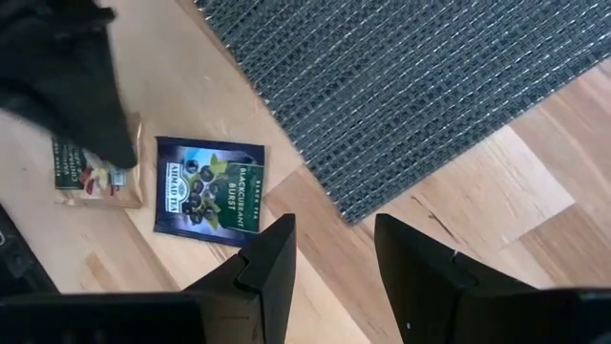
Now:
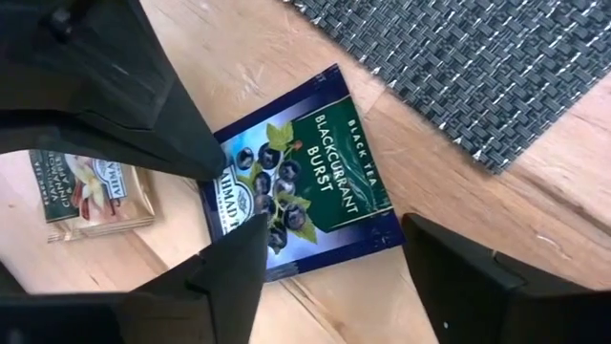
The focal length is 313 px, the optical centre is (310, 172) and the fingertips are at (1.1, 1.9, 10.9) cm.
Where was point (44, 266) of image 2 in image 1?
[43, 219]
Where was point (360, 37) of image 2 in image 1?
[296, 129]
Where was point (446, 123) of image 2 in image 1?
[331, 192]
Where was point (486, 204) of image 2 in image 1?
[344, 241]
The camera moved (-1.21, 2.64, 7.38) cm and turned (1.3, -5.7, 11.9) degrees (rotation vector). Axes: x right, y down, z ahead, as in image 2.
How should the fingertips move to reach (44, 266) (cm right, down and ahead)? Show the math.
Match in image 1: (43, 219)
Lens distortion: small
Corrected for the turn = (43, 219) rotated by (-1.3, 5.7, -11.9) degrees = (106, 270)
Shift in x = 106 - 44 = 62 px
Pixels from centre = 106 - 310 = -204 px
Depth = (focal length * move right - pixels from centre * move ahead) / shift = (313 * (-1.21) - (-204) * 7.38) / 62 = (-378.73 - (-1505.52)) / 62 = 1126.79 / 62 = 18.2 cm
Right of the camera ≈ -15.7 cm
Down from the camera ≈ 5.5 cm
Offset = (right, down, depth) - fingertips = (-15.7, 5.5, 18.2) - (1.1, 1.9, 10.9) = (-16.8, 3.6, 7.3) cm
Between the fingers? no
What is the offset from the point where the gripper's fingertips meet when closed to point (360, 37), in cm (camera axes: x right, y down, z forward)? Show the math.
Match in image 1: (296, 129)
Lens distortion: small
Corrected for the turn = (296, 129) rotated by (-1.3, 5.7, -11.9) degrees = (319, 137)
Shift in y = 137 - 37 = 100 px
Pixels from centre = 137 - 172 = -35 px
Depth = (focal length * move down - pixels from centre * move ahead) / shift = (313 * 2.64 - (-35) * 7.38) / 100 = (826.32 - (-258.3)) / 100 = 1084.62 / 100 = 10.8 cm
Right of the camera = (x - centre x) * depth / focal length = (360 - 310) * 10.8 / 313 = 1.7 cm
Down from the camera = (y - centre y) * depth / focal length = (37 - 172) * 10.8 / 313 = -4.7 cm
Offset = (right, down, depth) - fingertips = (1.7, -4.7, 10.8) - (1.1, 1.9, 10.9) = (0.6, -6.6, -0.1) cm
Between the fingers? no
